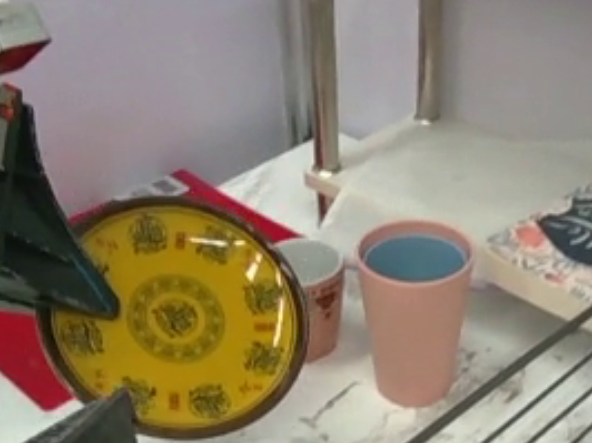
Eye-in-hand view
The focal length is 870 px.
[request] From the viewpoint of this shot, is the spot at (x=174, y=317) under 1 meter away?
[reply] yes
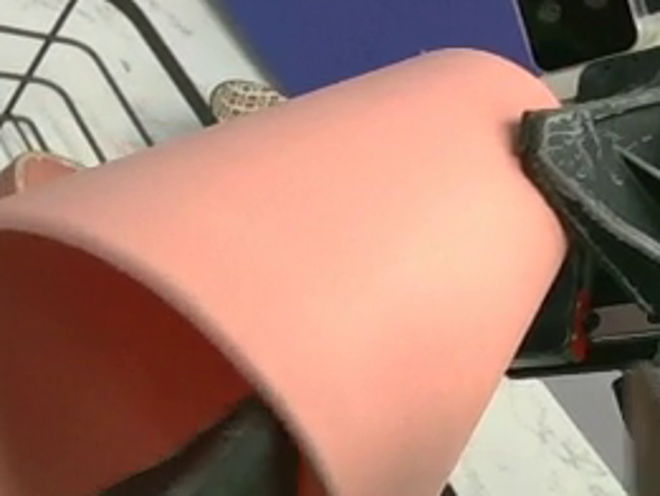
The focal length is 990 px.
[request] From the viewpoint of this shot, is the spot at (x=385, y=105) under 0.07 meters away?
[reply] no
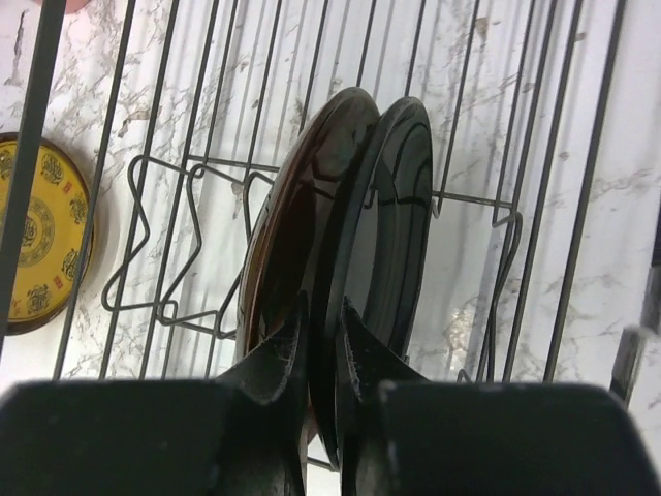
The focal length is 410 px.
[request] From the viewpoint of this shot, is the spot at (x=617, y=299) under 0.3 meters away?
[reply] yes
